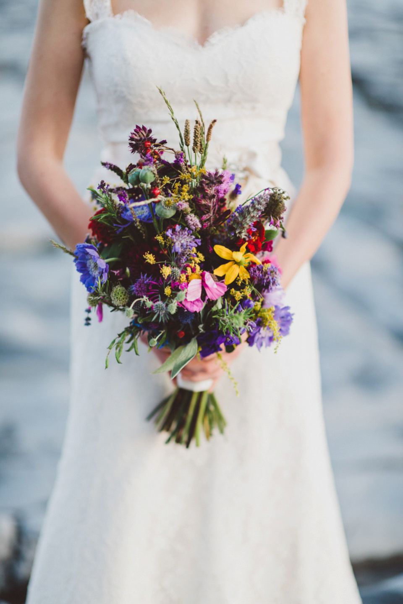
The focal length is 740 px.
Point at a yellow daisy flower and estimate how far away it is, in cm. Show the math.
Position in the image: (234, 263)
Endpoints: (214, 269), (258, 259)
Size in the image = sqrt((258 - 214)^2 + (269 - 259)^2) = 45 px
Physical size: about 5.3 cm
Distance from the camera = focal length * physical size / size in the image = 740 * 5.3 / 45 = 87.2 cm
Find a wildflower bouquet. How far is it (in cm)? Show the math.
Position in the image: (183, 265)
Endpoints: (161, 90), (207, 438)
Size in the image = sqrt((207 - 161)^2 + (438 - 90)^2) = 351 px
Physical size: about 42.7 cm
Distance from the camera = focal length * physical size / size in the image = 740 * 42.7 / 351 = 90.0 cm
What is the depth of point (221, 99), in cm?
115.4
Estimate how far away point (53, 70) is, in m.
1.12
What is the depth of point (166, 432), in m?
1.15
